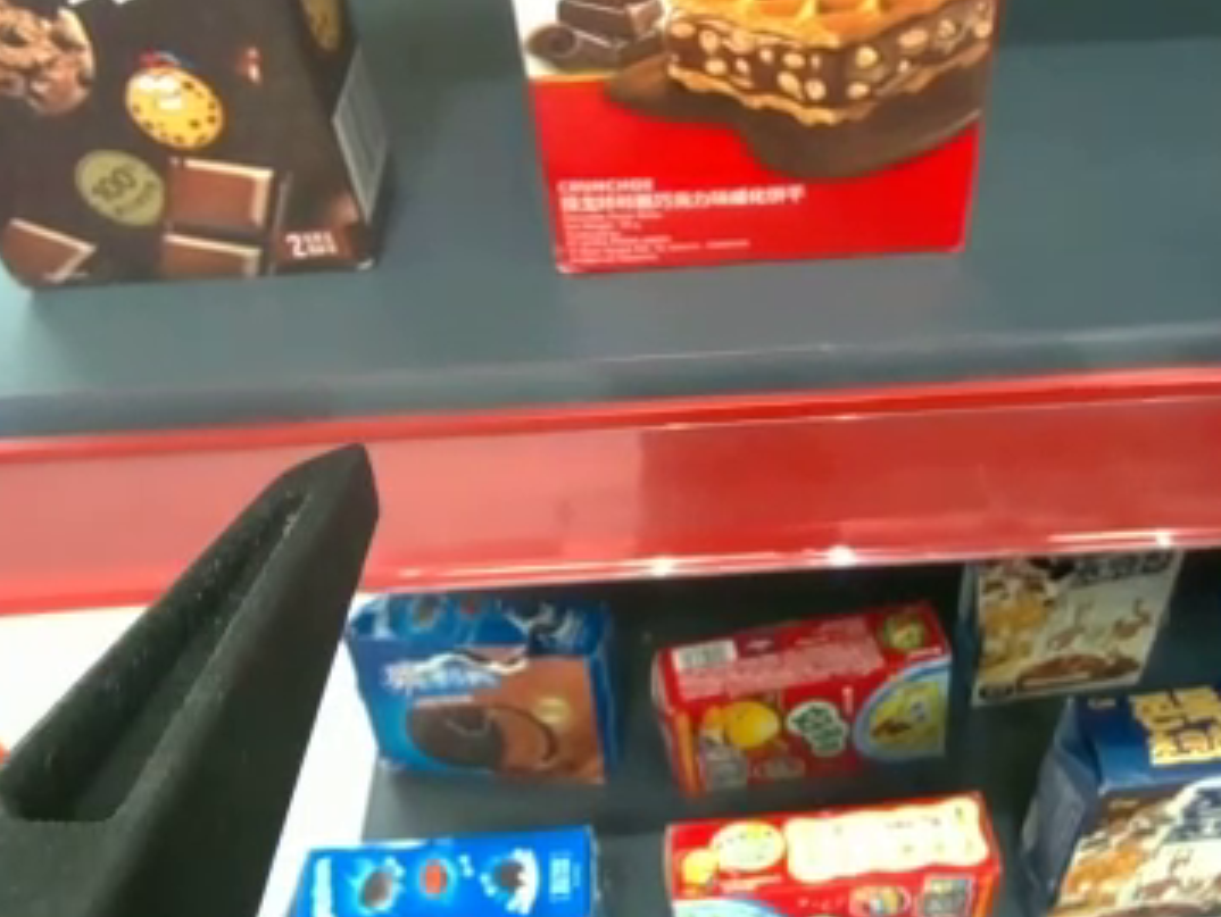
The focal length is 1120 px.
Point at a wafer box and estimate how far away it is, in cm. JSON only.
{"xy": [755, 63], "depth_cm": 23.5}
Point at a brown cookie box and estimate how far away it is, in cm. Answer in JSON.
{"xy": [155, 138], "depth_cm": 23.4}
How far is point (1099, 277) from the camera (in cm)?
25.7
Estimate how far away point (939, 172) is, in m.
0.254
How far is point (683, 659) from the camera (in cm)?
55.5
